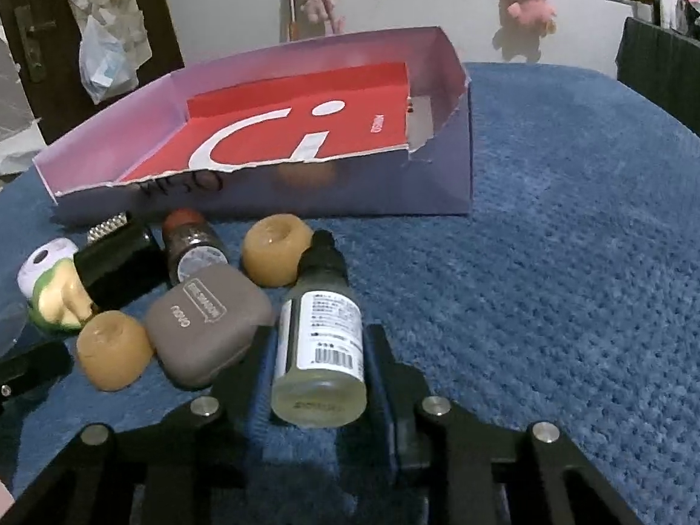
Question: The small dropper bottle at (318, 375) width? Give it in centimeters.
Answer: Approximately 2.5 centimeters.

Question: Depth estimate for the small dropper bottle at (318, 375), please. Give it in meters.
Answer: I'd say 0.093 meters.

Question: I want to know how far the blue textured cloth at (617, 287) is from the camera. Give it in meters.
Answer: About 0.118 meters from the camera.

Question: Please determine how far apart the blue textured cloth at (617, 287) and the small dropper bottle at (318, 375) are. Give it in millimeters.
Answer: roughly 129 millimeters

